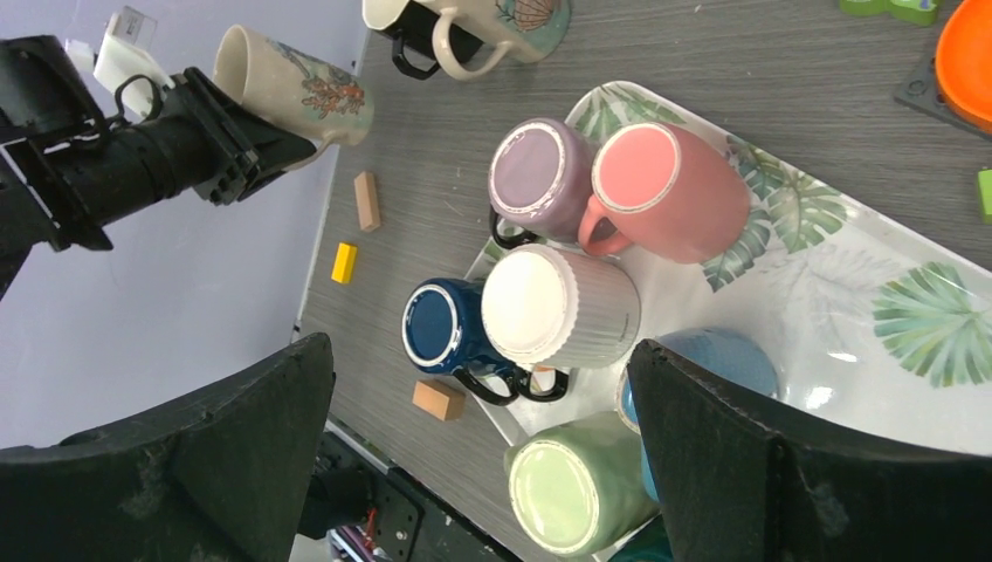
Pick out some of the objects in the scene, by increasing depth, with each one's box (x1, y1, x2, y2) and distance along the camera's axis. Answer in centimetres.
green plastic toy: [977, 170, 992, 224]; 26.5 cm
pink mug: [578, 123, 750, 263]; 28.9 cm
blue mug: [618, 328, 778, 501]; 29.0 cm
white leaf-patterned tray: [482, 82, 992, 454]; 30.5 cm
green mug: [504, 411, 659, 557]; 31.9 cm
white ribbed mug: [482, 244, 640, 369]; 34.3 cm
purple mug: [488, 118, 595, 244]; 37.1 cm
blue mug: [402, 277, 569, 406]; 41.9 cm
wooden block: [413, 379, 466, 422]; 50.9 cm
wooden block: [354, 171, 381, 232]; 63.9 cm
yellow block: [331, 242, 358, 285]; 66.3 cm

